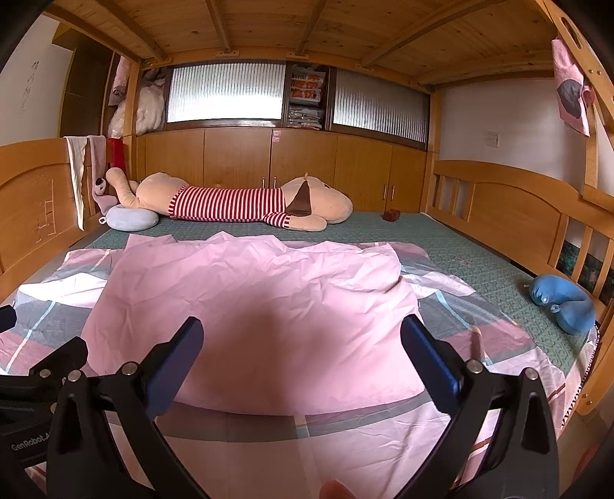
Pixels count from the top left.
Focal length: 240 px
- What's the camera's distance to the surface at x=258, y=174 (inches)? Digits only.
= 48.5
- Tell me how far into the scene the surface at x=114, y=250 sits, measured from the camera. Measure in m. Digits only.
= 0.662
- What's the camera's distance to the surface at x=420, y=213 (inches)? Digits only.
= 57.9
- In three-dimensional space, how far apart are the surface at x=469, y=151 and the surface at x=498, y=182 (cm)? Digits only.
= 33.6
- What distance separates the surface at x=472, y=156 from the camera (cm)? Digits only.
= 113.1
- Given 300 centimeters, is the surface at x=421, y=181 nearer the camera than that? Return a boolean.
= true
